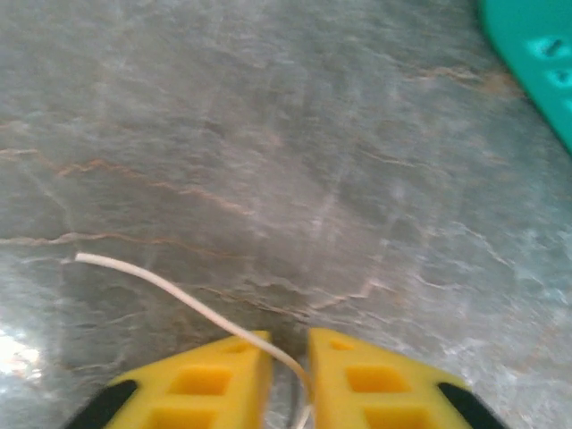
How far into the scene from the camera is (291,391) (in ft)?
0.32

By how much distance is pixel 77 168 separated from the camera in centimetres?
7.2

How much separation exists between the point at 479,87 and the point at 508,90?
0.01 meters

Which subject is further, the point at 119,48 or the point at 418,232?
the point at 418,232

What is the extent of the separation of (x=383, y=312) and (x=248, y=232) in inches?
1.89

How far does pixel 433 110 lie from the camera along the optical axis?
0.10 m

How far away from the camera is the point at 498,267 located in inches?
4.56

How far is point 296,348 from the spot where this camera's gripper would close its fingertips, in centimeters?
0.3

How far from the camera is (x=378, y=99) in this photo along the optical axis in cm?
9.3

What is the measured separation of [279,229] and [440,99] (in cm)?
5.9

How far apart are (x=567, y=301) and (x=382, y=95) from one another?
0.360ft

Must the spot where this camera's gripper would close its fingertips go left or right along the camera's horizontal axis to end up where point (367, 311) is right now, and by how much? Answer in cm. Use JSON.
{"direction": "right", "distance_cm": 2.4}

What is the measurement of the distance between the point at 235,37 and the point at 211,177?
3.2 centimetres

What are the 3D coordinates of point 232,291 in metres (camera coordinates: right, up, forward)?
(-0.012, -0.019, 0.087)

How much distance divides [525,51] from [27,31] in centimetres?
11.4

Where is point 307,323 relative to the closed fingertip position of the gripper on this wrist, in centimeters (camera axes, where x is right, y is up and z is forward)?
(0.6, 0.5, 0.1)

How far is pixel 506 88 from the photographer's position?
0.11m

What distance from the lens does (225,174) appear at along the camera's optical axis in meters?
0.08

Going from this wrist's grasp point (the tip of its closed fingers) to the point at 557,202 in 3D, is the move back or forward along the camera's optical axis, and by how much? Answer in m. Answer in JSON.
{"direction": "forward", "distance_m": 0.027}

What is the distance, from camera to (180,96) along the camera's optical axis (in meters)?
0.08

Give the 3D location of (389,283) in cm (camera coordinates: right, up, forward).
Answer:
(3.1, -2.0, 10.2)

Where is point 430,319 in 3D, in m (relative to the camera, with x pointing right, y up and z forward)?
(0.046, -0.033, 0.109)

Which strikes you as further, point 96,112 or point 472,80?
point 472,80

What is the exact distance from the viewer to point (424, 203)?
102 mm
